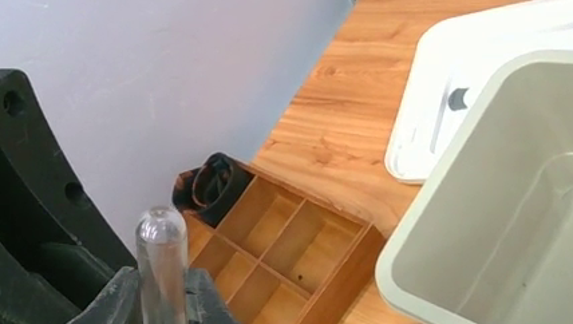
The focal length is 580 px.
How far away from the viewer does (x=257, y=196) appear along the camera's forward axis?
68.4cm

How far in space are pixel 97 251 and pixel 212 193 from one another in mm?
522

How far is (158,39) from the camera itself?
701 mm

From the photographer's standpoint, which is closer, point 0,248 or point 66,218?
point 0,248

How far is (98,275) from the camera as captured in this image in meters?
0.160

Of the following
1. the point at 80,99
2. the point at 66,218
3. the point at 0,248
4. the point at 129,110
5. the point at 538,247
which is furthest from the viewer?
the point at 129,110

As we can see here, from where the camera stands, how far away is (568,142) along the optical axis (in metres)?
0.496

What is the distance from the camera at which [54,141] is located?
0.549ft

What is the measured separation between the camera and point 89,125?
0.660 m

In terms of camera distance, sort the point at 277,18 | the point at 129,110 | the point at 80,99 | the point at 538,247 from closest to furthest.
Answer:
the point at 538,247 → the point at 80,99 → the point at 129,110 → the point at 277,18

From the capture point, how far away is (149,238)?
134mm

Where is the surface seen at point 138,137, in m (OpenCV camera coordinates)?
(-0.187, -0.032, 0.710)

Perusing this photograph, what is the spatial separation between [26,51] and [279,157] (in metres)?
0.331

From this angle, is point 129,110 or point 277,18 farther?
point 277,18

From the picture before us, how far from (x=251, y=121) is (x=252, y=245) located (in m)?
0.220

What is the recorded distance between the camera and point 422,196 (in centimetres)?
42.5

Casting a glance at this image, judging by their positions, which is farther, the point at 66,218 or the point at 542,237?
the point at 542,237

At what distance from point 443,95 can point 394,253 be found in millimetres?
304

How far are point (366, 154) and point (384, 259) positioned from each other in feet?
0.922

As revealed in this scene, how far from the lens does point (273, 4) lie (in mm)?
816

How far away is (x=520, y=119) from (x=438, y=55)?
246mm

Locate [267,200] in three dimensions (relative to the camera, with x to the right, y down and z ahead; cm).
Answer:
(-2.5, 4.6, 69.5)

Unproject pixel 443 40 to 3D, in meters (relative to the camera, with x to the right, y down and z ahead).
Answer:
(0.174, -0.136, 0.710)
